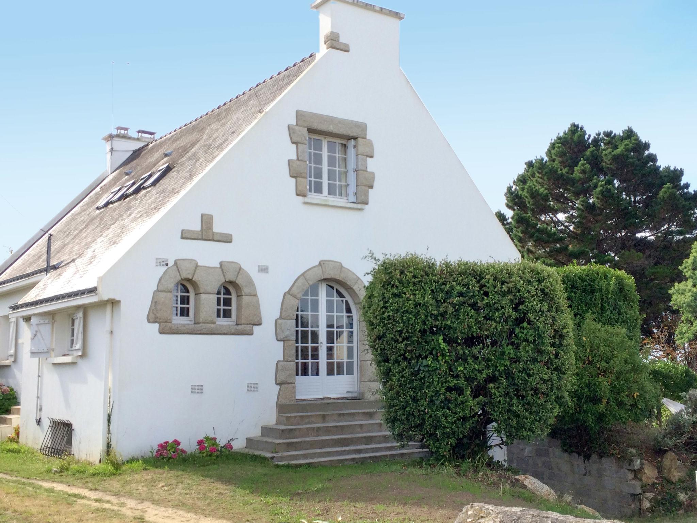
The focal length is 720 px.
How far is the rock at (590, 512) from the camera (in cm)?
938.3
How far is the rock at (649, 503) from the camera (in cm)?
1228.9
